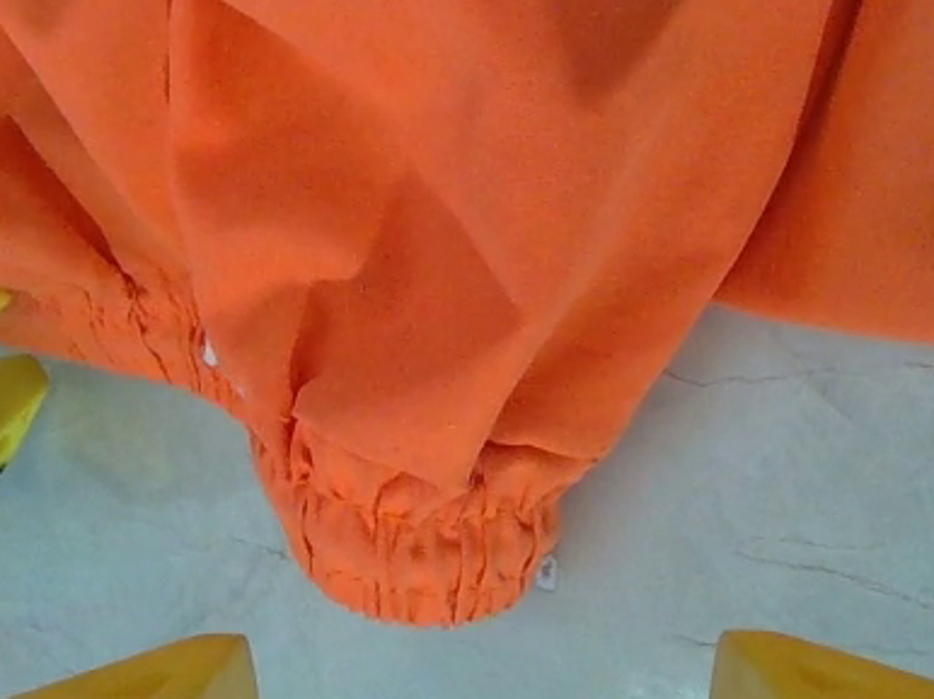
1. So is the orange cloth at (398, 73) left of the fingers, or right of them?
left
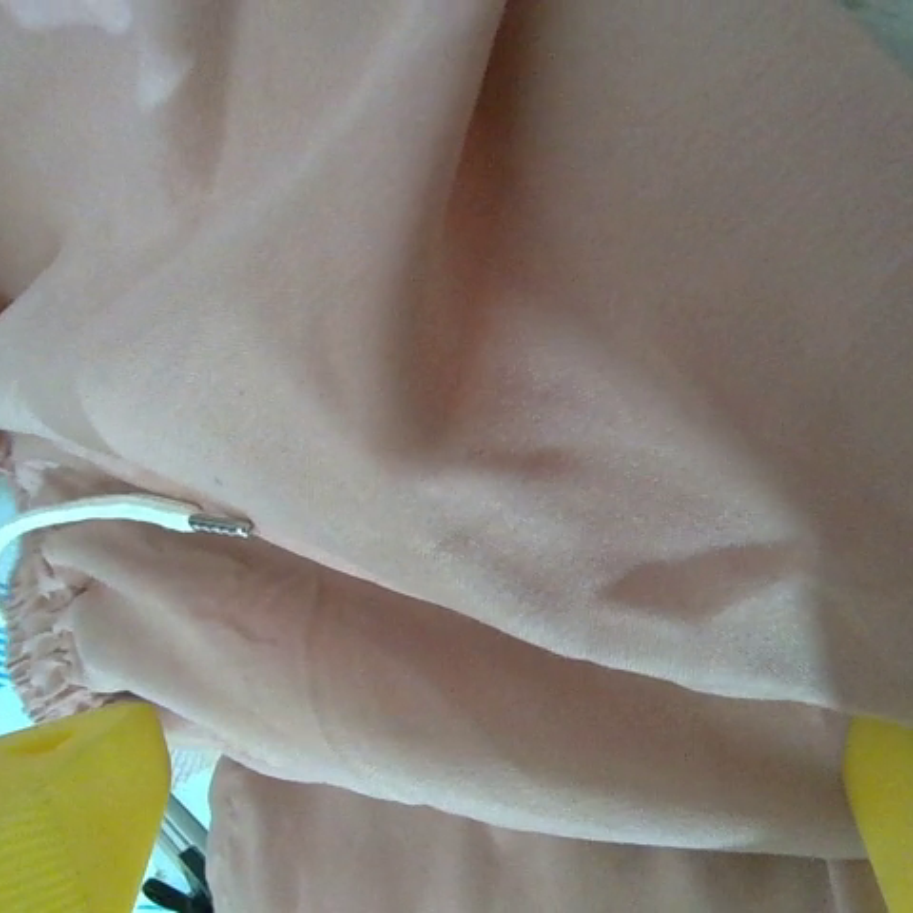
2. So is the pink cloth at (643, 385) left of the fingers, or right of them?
right
